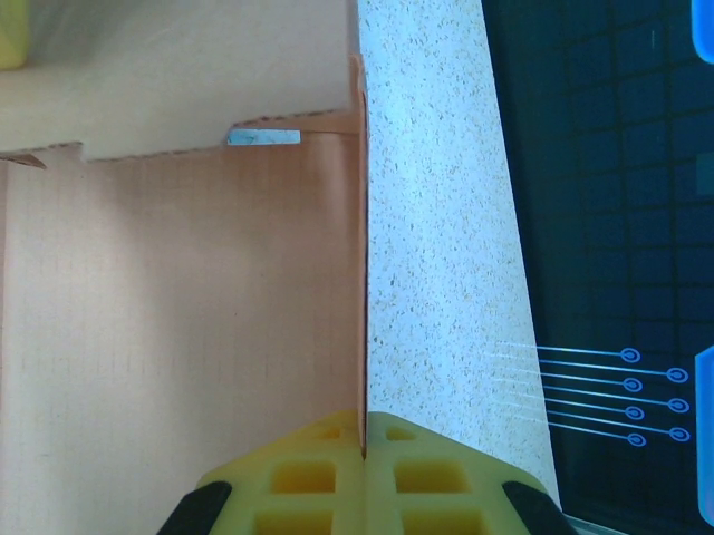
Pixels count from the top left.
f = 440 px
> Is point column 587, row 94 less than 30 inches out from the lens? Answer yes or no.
Yes.
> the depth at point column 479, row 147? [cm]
Somewhere near 36.4 centimetres.
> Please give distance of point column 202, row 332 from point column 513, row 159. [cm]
Straight line: 37.9 centimetres.
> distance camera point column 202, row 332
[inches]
I'd estimate 5.5 inches.
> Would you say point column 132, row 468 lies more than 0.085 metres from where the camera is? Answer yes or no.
Yes.
